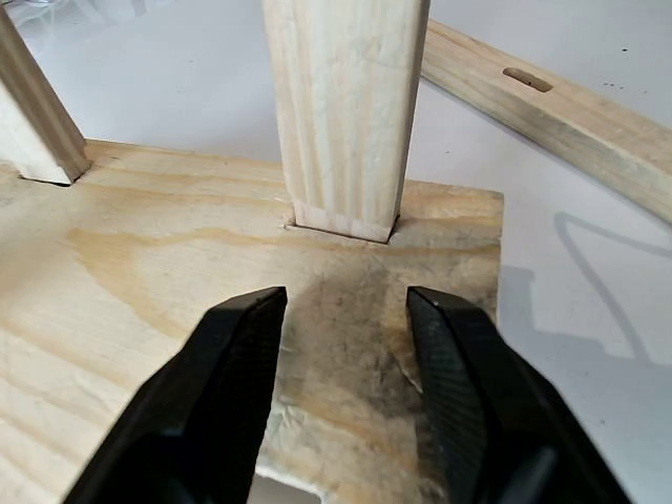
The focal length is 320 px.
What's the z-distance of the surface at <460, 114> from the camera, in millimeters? 212
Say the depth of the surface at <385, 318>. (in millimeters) 102
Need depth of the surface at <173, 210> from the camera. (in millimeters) 132
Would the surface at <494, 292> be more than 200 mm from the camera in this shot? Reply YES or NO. NO.
